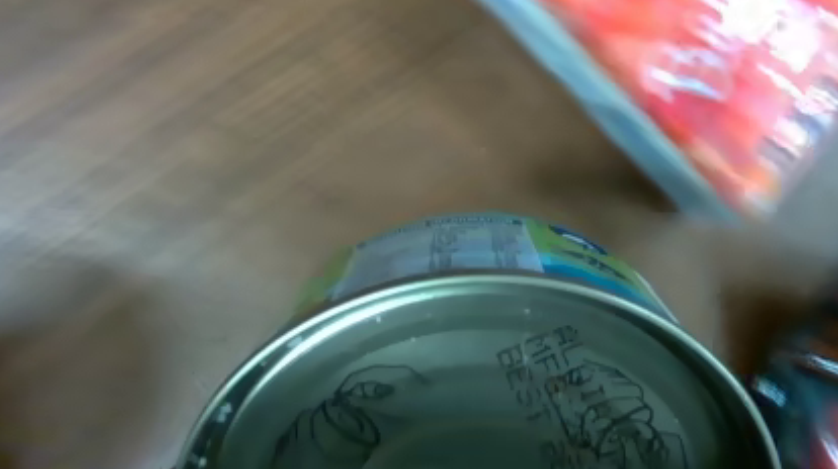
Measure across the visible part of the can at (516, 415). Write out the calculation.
True size ≈ 6.2 cm
Opposite edges: (201, 415), (760, 415)
Apparent size = 760 − 201 = 559 px
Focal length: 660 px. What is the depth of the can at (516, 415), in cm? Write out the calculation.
Depth = focal length × true size ÷ apparent size = 660 × 6.2 ÷ 559 = 7.3 cm
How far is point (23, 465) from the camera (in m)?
0.13
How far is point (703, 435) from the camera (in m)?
0.07
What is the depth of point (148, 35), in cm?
12.9
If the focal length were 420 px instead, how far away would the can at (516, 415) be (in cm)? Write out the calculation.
Depth = focal length × true size ÷ apparent size = 420 × 6.2 ÷ 559 = 4.7 cm
